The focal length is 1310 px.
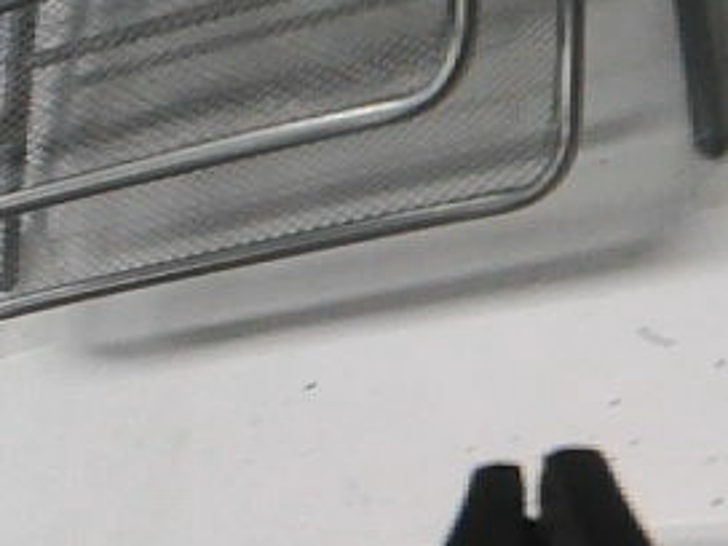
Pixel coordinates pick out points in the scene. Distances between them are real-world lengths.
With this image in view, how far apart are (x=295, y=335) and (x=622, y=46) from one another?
0.141 m

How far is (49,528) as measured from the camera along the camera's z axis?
473mm

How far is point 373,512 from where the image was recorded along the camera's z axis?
15.66 inches

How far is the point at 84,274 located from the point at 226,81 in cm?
8.5

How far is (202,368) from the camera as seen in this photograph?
1.502 ft

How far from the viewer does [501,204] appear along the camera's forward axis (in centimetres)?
35.5

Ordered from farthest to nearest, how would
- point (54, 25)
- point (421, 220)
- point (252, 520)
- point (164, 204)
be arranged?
point (54, 25) > point (164, 204) > point (252, 520) > point (421, 220)

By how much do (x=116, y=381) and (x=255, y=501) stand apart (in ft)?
0.274

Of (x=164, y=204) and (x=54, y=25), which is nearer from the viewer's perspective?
(x=164, y=204)

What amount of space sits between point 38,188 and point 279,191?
0.300 ft

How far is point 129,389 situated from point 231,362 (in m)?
0.045

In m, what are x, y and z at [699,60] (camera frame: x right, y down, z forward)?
(0.099, -0.063, 0.378)

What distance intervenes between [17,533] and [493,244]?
0.199m

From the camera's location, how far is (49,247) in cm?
49.4

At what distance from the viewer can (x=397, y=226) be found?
371mm

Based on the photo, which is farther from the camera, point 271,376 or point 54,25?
point 54,25

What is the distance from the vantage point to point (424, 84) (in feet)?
0.988

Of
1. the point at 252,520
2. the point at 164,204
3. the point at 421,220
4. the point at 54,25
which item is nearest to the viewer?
the point at 421,220

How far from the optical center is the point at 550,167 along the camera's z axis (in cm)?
34.4

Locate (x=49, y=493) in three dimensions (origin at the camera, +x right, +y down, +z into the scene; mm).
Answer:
(-107, 75, 479)

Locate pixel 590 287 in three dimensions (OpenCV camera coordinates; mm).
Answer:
(66, 5, 383)

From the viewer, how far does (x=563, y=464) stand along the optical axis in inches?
4.41
